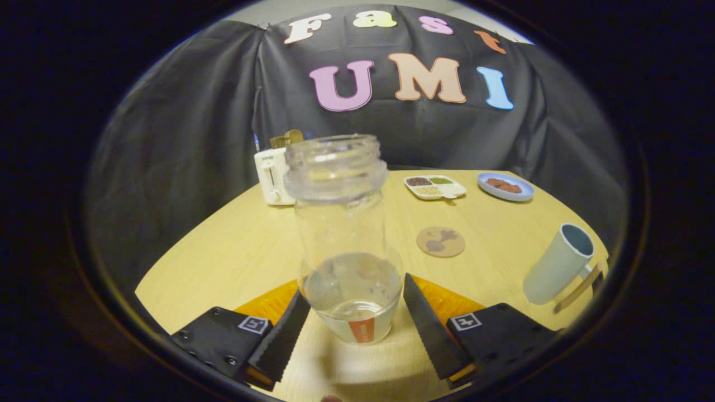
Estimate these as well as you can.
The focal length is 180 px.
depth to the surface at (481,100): 54.9 cm.
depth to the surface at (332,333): 14.4 cm.
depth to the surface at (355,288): 9.2 cm.
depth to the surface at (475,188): 46.3 cm.
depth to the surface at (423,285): 12.2 cm.
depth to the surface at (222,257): 24.9 cm.
